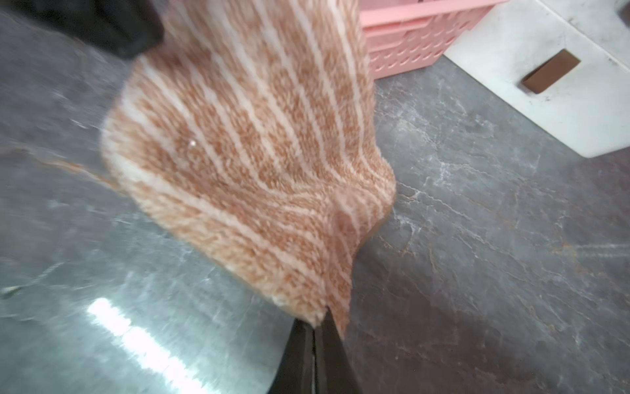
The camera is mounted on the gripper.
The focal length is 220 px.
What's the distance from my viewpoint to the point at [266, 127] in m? 0.110 m.
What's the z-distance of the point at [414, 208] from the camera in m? Somewhere near 0.205 m.
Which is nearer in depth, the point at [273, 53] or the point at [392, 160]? The point at [273, 53] sits closer.
